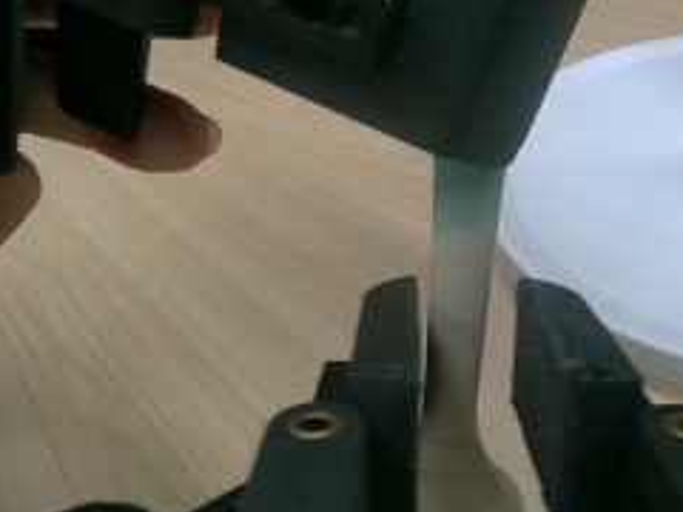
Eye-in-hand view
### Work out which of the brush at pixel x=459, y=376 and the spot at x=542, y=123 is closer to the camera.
The brush at pixel x=459, y=376

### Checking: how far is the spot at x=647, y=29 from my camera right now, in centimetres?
32.7 centimetres

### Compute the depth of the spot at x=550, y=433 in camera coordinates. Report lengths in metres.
0.078 metres

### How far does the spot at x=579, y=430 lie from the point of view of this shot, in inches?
2.8 inches

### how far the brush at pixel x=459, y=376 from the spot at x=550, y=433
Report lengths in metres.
0.017 metres

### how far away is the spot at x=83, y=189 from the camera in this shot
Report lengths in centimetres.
33.5 centimetres

